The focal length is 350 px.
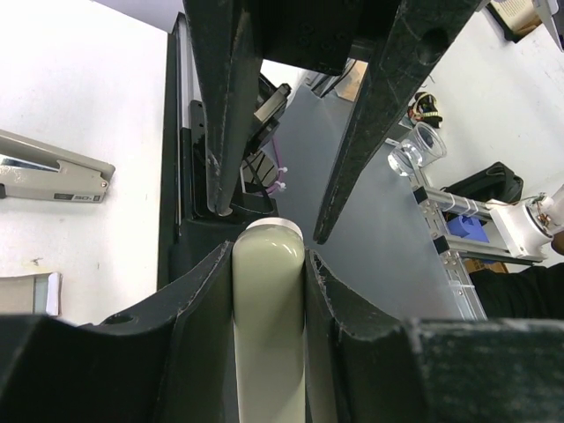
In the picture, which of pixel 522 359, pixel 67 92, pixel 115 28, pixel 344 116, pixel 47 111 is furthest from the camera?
pixel 344 116

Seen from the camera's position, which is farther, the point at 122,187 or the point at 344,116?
the point at 344,116

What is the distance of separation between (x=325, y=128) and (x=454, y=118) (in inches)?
83.78

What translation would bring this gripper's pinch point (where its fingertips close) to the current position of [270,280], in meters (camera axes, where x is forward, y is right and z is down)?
(-0.022, 0.001, 0.007)

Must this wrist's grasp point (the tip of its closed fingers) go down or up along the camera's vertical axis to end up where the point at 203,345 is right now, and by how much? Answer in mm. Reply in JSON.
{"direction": "down", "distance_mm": 17}

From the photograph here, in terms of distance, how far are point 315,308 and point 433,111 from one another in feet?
8.984

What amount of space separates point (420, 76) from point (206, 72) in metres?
0.067

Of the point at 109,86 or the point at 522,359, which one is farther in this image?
the point at 109,86

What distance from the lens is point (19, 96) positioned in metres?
0.372

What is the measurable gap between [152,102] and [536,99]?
7.682ft

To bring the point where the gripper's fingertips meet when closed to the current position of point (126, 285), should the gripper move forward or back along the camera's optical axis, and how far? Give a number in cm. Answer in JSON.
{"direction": "forward", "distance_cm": 18.7}

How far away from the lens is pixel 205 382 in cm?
9.3

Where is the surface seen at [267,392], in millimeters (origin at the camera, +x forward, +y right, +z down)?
(137, -5, 70)

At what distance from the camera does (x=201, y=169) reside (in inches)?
17.67

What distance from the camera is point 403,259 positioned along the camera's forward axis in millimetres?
610

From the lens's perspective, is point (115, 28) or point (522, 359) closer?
point (522, 359)

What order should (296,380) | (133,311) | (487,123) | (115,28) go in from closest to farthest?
1. (133,311)
2. (296,380)
3. (115,28)
4. (487,123)

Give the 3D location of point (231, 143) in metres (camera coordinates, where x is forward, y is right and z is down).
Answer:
(0.129, -0.018, -0.027)

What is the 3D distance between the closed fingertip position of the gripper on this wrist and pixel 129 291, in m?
0.240

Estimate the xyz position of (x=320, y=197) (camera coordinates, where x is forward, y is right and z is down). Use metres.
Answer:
(0.567, 0.065, -0.029)

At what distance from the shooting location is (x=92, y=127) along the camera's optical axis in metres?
0.402

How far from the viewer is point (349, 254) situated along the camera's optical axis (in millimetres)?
540

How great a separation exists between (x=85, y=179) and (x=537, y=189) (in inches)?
92.76

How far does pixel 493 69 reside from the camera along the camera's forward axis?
2.206 metres

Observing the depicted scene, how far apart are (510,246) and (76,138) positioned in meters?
0.888

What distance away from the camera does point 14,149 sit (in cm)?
31.3

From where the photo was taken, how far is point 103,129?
0.409 meters
